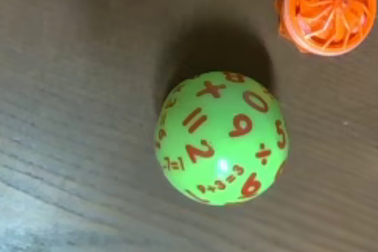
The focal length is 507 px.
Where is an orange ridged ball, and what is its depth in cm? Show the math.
Position in the image: (329, 2)
Endpoints: (279, 5), (375, 5)
Size in the image = 375 − 279 = 96 px
Real size ≈ 5.3 cm
Distance from the camera = focal length × real size / size in the image = 507 × 5.3 / 96 = 28.0 cm
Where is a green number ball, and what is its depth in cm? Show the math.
Position in the image: (222, 136)
Endpoints: (155, 139), (288, 139)
Size in the image = 288 − 155 = 133 px
Real size ≈ 6.3 cm
Distance from the camera = focal length × real size / size in the image = 507 × 6.3 / 133 = 24.0 cm
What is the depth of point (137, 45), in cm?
27.3
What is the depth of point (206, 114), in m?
0.225
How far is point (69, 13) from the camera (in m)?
0.265
